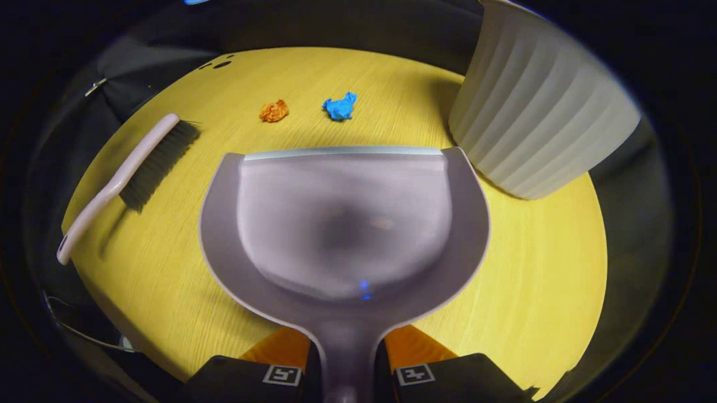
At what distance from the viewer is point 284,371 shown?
0.182 ft

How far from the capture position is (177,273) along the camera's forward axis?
14.0 cm

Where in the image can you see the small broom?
(127, 173)

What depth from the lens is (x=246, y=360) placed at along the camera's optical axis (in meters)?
0.063

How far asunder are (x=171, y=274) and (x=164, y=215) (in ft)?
0.255

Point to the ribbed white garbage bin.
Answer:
(535,106)

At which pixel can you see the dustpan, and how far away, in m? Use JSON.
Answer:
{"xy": [342, 227], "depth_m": 0.160}

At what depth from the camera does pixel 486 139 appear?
0.192 m

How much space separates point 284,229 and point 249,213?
0.033m

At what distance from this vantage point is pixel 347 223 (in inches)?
6.36

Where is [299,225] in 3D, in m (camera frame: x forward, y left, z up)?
(0.158, 0.044, -0.020)

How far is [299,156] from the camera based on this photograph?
0.541 ft

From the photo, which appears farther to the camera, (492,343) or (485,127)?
(485,127)

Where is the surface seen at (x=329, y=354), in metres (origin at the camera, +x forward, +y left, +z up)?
(0.083, 0.013, -0.088)

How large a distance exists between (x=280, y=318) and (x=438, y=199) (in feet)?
0.497

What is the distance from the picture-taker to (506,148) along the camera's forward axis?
17.6cm

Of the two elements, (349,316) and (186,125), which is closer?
(349,316)

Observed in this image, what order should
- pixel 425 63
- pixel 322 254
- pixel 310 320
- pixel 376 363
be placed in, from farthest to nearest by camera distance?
pixel 425 63 → pixel 322 254 → pixel 310 320 → pixel 376 363

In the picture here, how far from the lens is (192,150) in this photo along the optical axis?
211 millimetres

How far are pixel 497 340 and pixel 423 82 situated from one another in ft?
1.444

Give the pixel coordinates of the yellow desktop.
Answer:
(538, 275)

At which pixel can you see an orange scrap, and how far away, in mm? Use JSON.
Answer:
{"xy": [274, 111], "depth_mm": 232}

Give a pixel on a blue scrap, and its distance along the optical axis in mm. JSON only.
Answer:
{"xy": [339, 106], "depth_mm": 242}
